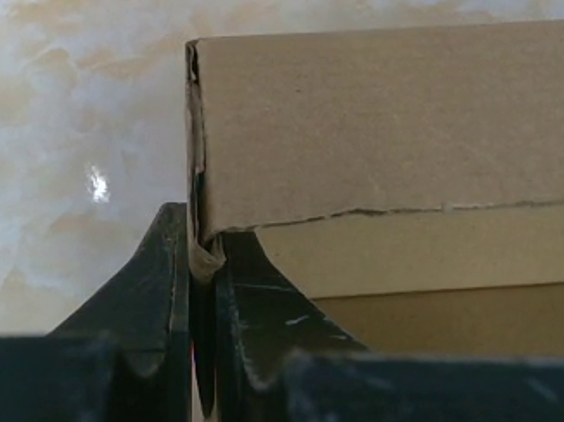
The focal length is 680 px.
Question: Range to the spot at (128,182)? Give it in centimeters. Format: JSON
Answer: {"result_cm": 28.1}

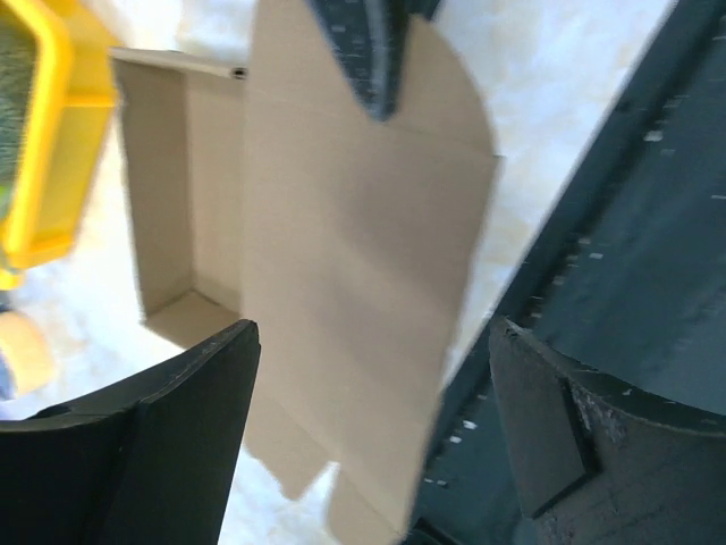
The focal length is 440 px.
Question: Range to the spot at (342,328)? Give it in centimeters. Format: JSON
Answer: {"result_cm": 19.1}

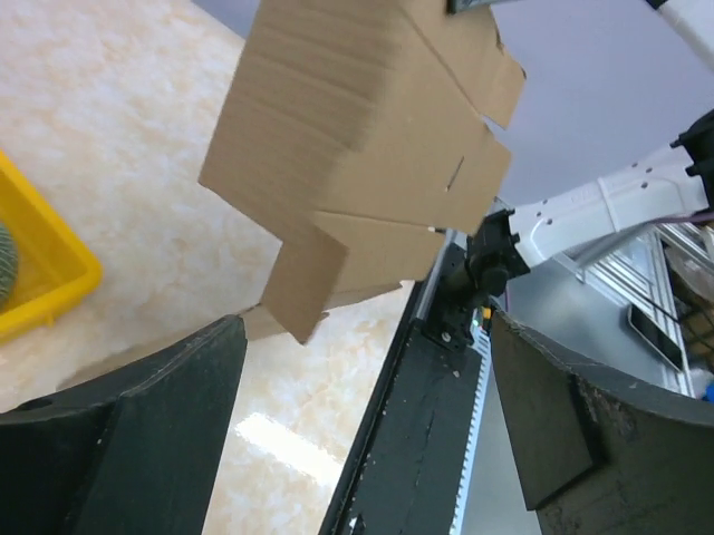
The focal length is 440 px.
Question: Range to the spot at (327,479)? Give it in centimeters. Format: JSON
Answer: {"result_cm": 43.0}

